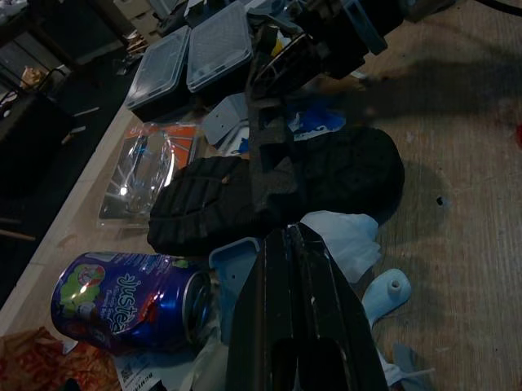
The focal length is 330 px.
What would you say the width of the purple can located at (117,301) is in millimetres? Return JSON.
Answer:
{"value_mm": 67}
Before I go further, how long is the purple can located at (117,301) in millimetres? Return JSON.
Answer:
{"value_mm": 107}
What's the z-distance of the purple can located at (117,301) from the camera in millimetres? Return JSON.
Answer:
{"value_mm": 222}
